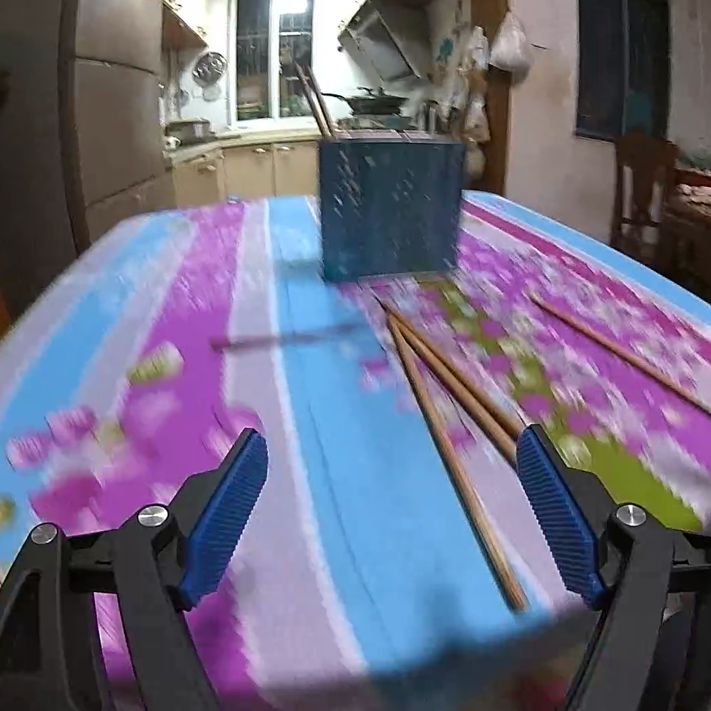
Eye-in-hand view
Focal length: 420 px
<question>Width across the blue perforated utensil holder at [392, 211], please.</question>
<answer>13.7 centimeters.</answer>
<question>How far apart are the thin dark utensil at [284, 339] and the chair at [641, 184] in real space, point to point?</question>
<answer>213.9 centimeters.</answer>
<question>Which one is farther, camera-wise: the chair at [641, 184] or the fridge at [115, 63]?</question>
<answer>The chair.</answer>
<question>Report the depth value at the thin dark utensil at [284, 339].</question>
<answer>31.4 centimeters.</answer>
